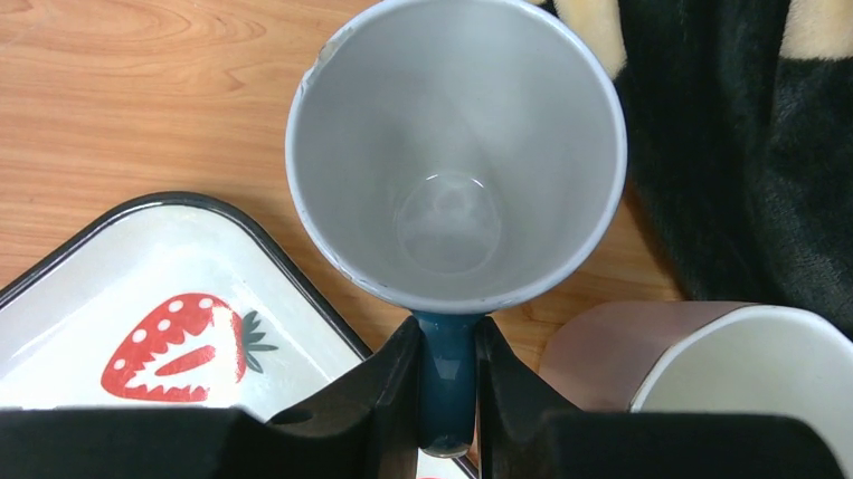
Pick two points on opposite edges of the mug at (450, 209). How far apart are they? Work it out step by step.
True size ~ 7.3 cm
Endpoints: (290, 109), (561, 279)
Apparent size = sqrt((561 - 290)**2 + (279 - 109)**2) = 320 px
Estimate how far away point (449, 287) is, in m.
0.132
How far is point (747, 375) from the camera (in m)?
0.162
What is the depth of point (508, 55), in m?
0.125
